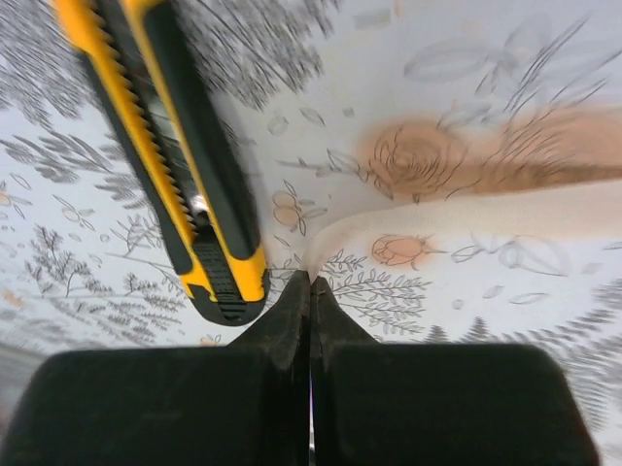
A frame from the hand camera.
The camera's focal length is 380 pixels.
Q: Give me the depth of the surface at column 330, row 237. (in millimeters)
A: 151 mm
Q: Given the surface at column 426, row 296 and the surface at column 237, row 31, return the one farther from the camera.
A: The surface at column 426, row 296
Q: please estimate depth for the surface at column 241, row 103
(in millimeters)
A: 121 mm
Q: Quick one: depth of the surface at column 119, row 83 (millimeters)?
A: 111 mm
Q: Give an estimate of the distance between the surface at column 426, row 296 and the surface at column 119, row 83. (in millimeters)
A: 138 mm
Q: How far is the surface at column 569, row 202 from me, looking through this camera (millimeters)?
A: 119 mm
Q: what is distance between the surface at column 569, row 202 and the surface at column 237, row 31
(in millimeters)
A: 113 mm
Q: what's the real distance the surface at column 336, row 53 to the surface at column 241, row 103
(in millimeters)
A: 34 mm
